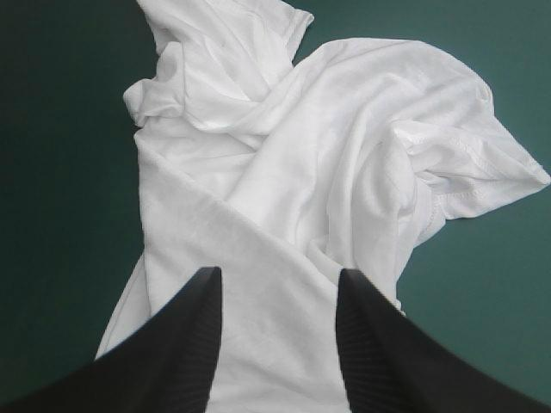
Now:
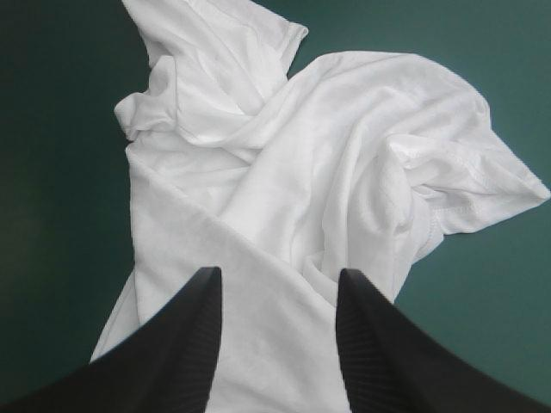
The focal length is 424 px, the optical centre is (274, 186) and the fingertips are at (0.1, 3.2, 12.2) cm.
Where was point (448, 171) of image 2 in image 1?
[450, 157]
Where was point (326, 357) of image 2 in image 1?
[331, 336]
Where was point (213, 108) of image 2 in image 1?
[220, 95]
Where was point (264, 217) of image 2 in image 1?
[270, 201]
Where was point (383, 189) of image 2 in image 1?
[387, 174]
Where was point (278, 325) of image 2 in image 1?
[284, 304]
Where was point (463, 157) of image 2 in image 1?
[466, 143]
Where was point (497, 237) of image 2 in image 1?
[498, 223]
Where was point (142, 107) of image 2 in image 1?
[150, 94]
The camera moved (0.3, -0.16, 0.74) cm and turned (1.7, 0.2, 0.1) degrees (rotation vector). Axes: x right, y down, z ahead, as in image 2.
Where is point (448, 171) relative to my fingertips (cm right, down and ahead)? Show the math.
Same point in image 1: (450, 157)
Lens distortion: small
Without the rotation = (450, 157) rotated by (-1.7, -0.2, -0.1) degrees = (448, 169)
Disparity in y = 169 - 171 = -2 px, too small to triangulate
Depth: about 31.3 cm
Right of the camera = (x - centre x) * depth / focal length = (448 - 274) * 31.3 / 424 = 12.8 cm
Down from the camera = (y - centre y) * depth / focal length = (171 - 186) * 31.3 / 424 = -1.1 cm
From the fingertips = (right, down, depth) - fingertips = (12.8, -1.1, 31.3) - (0.1, 3.2, 12.2) = (12.7, -4.3, 19.1) cm
Would the fingertips close on that exact spot? no
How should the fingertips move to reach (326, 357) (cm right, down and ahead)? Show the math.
Same point in image 1: (331, 336)
Lens distortion: small
Without the rotation = (331, 336) rotated by (-1.7, -0.2, -0.1) degrees = (330, 350)
Disparity in y = 350 - 357 = -7 px, too small to triangulate
Depth: about 28.2 cm
Right of the camera = (x - centre x) * depth / focal length = (326 - 274) * 28.2 / 424 = 3.5 cm
Down from the camera = (y - centre y) * depth / focal length = (357 - 186) * 28.2 / 424 = 11.4 cm
From the fingertips = (right, down, depth) - fingertips = (3.5, 11.4, 28.2) - (0.1, 3.2, 12.2) = (3.4, 8.2, 16.0) cm
Would the fingertips close on that exact spot? no
